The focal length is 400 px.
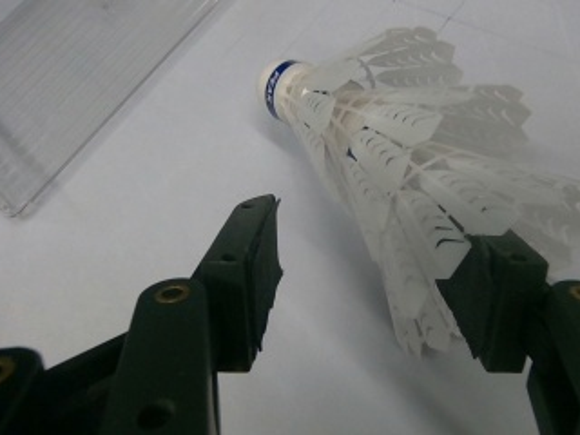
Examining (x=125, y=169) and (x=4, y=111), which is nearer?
(x=125, y=169)

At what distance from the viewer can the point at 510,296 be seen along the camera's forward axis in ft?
0.220

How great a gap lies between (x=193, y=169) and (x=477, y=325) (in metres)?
0.146

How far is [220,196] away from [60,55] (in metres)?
0.161

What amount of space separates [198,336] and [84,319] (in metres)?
0.139

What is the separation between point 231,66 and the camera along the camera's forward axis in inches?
8.02

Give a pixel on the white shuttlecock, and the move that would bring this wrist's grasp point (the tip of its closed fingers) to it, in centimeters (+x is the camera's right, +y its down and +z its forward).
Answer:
(414, 171), offset (1.1, -1.8, -1.8)

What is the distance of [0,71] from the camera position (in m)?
0.268

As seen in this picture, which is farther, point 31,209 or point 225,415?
point 31,209

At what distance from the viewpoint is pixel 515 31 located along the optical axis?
156mm

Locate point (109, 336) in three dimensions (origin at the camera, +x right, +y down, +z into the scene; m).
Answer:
(-0.074, 0.049, 0.169)

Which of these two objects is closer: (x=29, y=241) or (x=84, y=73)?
(x=29, y=241)

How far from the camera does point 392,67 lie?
0.128 metres

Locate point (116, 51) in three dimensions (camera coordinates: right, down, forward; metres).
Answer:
(-0.099, -0.096, 0.236)

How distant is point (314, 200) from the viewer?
0.523 ft

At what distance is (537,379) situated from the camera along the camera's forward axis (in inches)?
2.45

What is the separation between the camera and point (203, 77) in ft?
0.679
